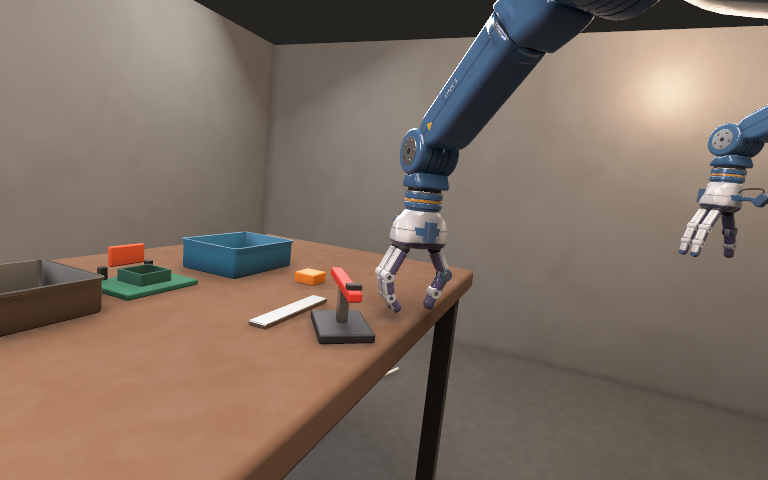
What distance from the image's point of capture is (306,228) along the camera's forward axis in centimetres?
308.5

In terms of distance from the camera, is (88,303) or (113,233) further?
(113,233)

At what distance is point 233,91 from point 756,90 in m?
2.979

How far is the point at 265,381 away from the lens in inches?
16.12

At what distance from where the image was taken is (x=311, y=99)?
2966 mm

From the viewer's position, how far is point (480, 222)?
2.565 meters

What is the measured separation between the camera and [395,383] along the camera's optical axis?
2.066 m

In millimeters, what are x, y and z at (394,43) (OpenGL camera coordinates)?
(70, 1310, -2680)

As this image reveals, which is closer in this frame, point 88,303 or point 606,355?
point 88,303

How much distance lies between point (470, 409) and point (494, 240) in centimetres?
106.6

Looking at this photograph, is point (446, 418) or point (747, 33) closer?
point (446, 418)

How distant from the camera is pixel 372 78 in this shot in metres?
2.764

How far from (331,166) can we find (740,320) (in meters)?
2.583

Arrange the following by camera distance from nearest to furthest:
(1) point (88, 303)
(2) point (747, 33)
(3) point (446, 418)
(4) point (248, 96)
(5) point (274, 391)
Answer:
(5) point (274, 391), (1) point (88, 303), (3) point (446, 418), (2) point (747, 33), (4) point (248, 96)

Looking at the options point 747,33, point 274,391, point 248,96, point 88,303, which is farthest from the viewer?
point 248,96

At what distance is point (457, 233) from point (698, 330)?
1403 mm

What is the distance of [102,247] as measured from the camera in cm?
209.7

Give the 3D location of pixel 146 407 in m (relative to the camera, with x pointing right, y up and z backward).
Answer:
(-0.205, -0.144, -0.347)

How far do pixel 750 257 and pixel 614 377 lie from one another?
933 millimetres

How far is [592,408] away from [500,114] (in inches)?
67.21

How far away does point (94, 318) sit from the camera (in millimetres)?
520

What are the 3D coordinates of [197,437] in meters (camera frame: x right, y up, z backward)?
(-0.146, -0.155, -0.315)

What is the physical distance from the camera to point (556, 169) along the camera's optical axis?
236.5 cm
